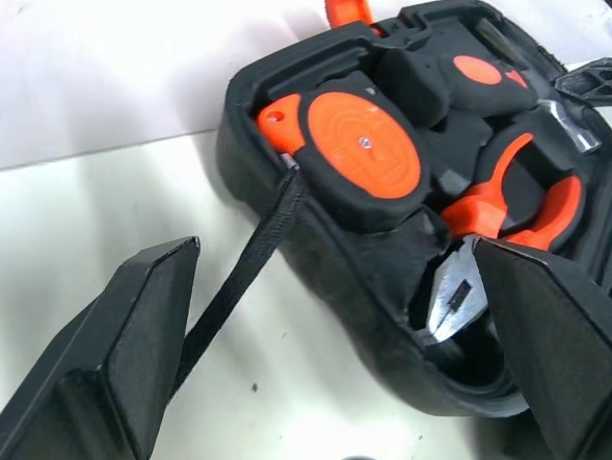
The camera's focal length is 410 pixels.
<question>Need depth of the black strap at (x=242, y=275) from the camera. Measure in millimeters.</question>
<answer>108</answer>
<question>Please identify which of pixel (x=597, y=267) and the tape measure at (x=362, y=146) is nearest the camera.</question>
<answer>tape measure at (x=362, y=146)</answer>
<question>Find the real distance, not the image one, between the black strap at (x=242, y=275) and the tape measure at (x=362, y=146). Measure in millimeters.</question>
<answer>62</answer>
